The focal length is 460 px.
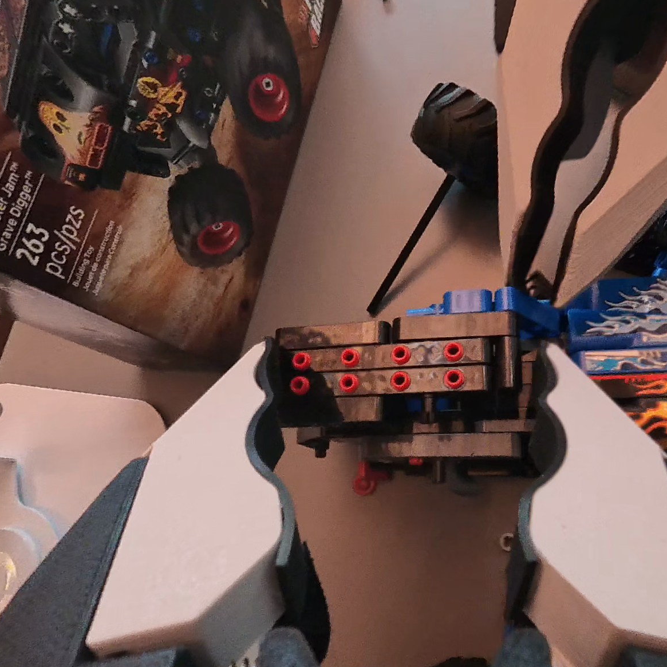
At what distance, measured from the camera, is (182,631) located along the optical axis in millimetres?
60

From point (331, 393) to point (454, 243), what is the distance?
13.9 centimetres

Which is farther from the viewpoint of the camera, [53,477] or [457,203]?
[53,477]

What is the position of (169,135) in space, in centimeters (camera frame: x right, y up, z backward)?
(-6.4, 8.1, -22.2)

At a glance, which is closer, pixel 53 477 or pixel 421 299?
pixel 421 299

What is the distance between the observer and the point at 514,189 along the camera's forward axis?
131 millimetres

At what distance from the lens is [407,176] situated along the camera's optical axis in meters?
0.270

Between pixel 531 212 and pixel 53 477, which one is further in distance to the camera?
pixel 53 477

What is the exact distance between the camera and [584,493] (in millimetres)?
71

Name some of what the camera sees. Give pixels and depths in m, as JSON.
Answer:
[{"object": "tabletop", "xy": [394, 22], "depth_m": 0.314}, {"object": "box", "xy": [97, 82], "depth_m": 0.194}]

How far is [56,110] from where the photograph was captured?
183 mm

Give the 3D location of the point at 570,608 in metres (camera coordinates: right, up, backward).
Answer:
(0.033, -0.039, -0.055)

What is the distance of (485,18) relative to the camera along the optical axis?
0.285 meters

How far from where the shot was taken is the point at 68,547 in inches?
2.98

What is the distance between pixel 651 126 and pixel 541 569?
0.350 feet

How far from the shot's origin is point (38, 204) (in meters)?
0.179

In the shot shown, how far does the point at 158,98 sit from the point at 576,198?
0.191m

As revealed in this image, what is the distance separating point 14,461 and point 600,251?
33.8cm
